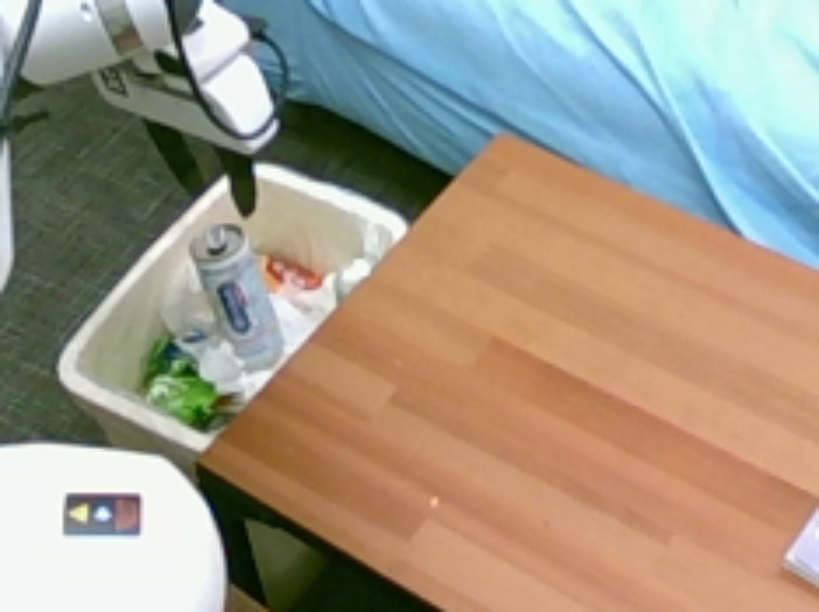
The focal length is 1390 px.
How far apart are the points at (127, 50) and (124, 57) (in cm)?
0.9
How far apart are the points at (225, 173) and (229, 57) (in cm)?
13.5
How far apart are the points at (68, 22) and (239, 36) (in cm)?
16.6
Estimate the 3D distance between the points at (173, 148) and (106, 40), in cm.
26.3
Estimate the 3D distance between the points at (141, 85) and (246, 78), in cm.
11.9
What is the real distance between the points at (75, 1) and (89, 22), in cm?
1.7
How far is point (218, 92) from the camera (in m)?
1.099
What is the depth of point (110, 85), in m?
1.218
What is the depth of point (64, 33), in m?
0.975
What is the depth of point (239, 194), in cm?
122.1
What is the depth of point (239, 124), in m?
1.117
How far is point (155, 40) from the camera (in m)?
1.007
